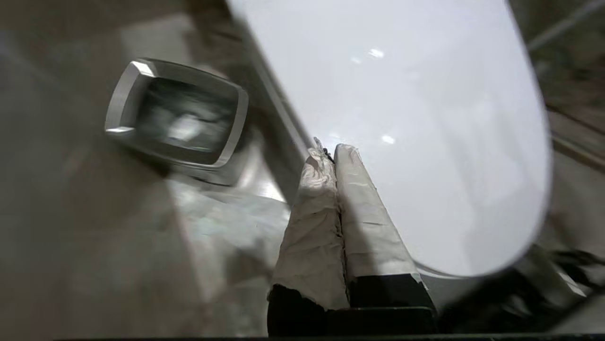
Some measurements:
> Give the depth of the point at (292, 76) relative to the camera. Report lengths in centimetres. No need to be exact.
44cm
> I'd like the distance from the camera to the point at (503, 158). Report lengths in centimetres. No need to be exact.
44cm
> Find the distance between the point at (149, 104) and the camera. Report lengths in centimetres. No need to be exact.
60cm
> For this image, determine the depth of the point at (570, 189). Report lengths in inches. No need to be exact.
35in
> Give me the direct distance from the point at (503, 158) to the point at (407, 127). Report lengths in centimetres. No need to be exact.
15cm
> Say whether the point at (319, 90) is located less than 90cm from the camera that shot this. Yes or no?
yes
